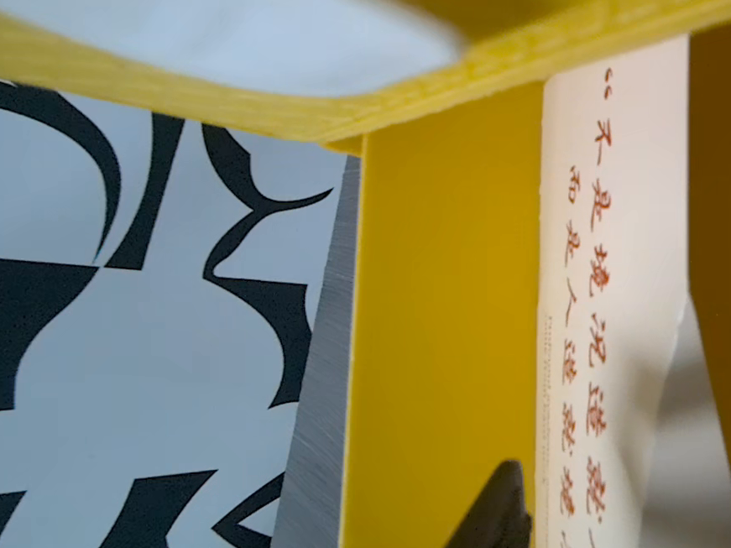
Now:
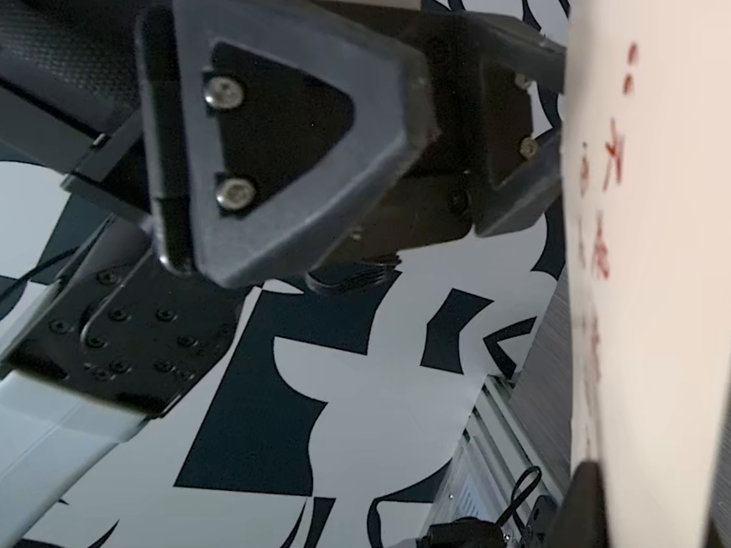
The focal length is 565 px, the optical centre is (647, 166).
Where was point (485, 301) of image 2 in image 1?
[202, 476]
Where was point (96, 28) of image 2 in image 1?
out of view
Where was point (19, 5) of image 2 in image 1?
moved
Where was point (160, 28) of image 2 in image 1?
moved
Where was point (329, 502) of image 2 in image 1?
out of view
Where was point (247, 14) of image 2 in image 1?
moved
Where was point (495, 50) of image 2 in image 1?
moved
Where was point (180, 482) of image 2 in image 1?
out of view
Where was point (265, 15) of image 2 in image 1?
moved
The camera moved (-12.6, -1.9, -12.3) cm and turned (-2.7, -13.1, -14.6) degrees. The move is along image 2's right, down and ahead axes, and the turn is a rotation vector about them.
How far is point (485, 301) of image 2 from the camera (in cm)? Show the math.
In image 1: (202, 476)
Lens distortion: small, but non-square pixels can throw off triangulation
Estimated depth: about 73.4 cm
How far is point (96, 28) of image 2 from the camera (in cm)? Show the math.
In image 1: out of view, so can't triangulate
Estimated depth: about 17.6 cm
